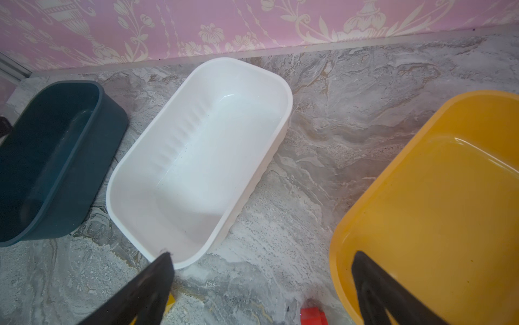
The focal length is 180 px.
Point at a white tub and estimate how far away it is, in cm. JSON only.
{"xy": [184, 179], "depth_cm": 28.0}
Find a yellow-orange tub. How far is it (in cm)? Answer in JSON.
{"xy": [433, 220], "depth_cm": 19.9}
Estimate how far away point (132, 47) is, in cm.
40.6
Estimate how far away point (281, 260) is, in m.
0.218
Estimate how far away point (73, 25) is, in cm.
37.7
